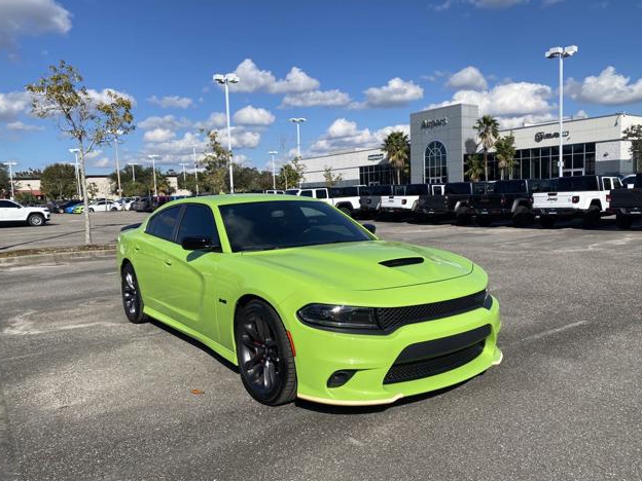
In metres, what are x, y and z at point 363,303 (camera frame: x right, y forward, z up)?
(0.27, 3.24, -0.40)

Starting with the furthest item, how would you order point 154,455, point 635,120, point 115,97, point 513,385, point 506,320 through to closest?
point 635,120, point 115,97, point 506,320, point 513,385, point 154,455

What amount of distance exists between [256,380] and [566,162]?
54372mm

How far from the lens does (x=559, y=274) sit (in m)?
8.87

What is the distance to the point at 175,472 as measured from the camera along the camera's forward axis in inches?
116

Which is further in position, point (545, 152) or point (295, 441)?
point (545, 152)

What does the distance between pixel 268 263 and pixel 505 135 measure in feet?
188

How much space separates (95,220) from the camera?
3756 cm

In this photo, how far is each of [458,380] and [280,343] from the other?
3.95ft

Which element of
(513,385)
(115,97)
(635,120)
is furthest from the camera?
(635,120)

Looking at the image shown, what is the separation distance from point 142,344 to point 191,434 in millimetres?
2230

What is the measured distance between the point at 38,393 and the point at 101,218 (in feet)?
129

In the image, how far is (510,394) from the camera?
12.7ft

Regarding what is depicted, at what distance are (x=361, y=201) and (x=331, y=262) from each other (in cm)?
2394

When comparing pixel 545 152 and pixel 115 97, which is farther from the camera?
pixel 545 152

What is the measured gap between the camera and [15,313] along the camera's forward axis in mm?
6951

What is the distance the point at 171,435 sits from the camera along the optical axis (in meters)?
3.38

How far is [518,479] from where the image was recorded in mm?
2781

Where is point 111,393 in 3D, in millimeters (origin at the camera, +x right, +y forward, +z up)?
(-1662, 4116, -1213)

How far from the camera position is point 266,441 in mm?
3238

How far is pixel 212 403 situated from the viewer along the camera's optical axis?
3836 mm

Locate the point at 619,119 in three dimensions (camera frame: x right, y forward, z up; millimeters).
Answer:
(26383, 46002, 10669)
